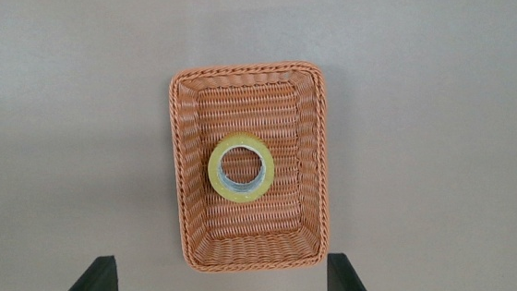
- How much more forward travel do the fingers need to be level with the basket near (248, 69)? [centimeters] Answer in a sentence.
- Projected onto the approach axis, the distance from the fingertips to the basket near (248, 69) comes to 42.0cm.
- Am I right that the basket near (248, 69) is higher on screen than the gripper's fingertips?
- Yes.
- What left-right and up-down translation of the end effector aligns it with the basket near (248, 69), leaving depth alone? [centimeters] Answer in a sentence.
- You point straight at the basket near (248, 69) after moving 1.9cm right and 10.9cm up.
